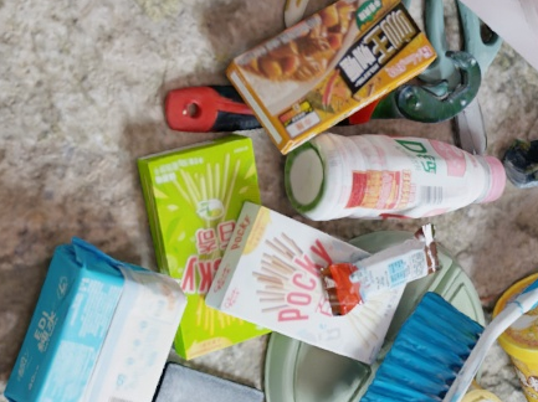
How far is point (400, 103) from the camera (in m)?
0.880
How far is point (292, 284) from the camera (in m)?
0.880
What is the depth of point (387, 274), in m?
0.882
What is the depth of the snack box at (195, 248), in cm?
86.5
